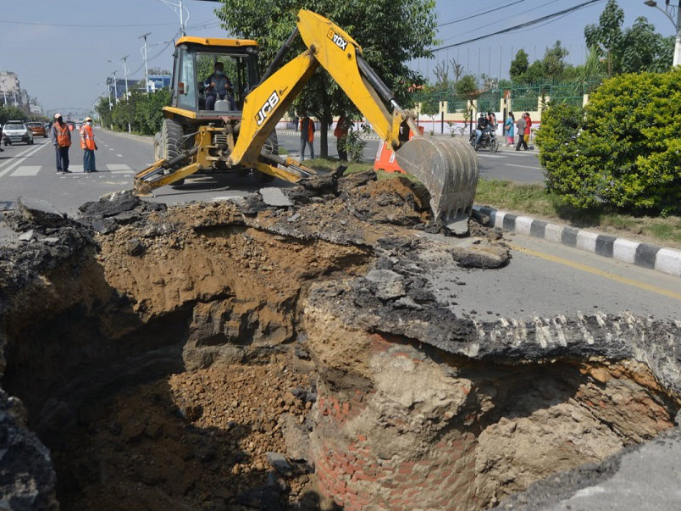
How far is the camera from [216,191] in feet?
30.8

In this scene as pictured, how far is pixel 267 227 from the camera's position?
20.7 ft

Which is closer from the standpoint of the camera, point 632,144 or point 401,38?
point 632,144

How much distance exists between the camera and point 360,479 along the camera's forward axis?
432 cm

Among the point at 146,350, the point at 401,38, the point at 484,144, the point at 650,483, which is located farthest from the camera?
the point at 484,144

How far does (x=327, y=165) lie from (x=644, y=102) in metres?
7.74

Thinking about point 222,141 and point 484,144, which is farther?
point 484,144

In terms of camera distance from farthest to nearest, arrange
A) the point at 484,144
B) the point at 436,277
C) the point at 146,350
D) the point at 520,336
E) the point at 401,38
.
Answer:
1. the point at 484,144
2. the point at 401,38
3. the point at 146,350
4. the point at 436,277
5. the point at 520,336

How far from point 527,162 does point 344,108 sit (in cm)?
730

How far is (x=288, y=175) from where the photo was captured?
926 centimetres

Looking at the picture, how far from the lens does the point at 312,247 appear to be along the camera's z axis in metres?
6.12

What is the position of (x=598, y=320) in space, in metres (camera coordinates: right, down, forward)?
(1.85, 0.46, 3.93)

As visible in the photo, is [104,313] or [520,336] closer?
[520,336]

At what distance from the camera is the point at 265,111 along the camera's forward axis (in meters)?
8.00

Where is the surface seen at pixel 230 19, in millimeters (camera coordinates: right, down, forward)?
(-2393, -5185, 12335)

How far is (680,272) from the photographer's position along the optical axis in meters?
5.53

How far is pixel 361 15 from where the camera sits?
449 inches

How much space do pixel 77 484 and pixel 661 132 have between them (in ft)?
22.1

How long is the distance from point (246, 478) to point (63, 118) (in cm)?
1296

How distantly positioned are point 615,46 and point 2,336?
90.5 ft

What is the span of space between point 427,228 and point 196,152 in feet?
15.3

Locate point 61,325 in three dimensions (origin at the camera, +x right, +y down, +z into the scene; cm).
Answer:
(-244, 61, 510)

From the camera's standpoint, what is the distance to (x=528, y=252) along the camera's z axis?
6.45m
